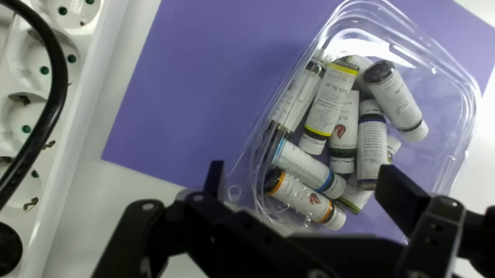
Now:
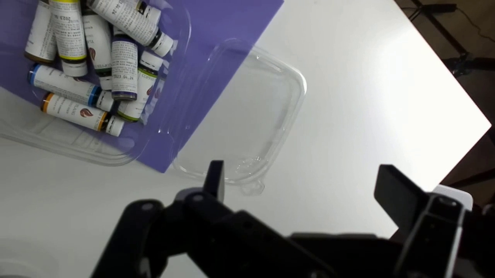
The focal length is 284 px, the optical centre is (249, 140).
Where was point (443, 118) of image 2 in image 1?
out of view
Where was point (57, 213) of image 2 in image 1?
out of view
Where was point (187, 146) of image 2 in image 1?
hidden
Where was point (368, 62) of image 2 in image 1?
out of view
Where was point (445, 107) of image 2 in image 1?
out of view
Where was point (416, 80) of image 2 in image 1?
out of view
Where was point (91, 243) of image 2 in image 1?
out of view
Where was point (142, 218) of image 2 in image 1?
on the gripper
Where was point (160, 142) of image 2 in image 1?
hidden
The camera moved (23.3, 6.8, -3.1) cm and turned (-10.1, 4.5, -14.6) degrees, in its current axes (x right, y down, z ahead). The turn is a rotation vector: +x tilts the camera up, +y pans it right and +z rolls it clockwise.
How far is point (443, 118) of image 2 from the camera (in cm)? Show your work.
In image 1: out of view, so can't triangulate
Depth ≈ 45.2 cm
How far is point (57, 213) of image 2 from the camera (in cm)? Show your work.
In image 1: out of view, so can't triangulate
Depth ≈ 35.3 cm
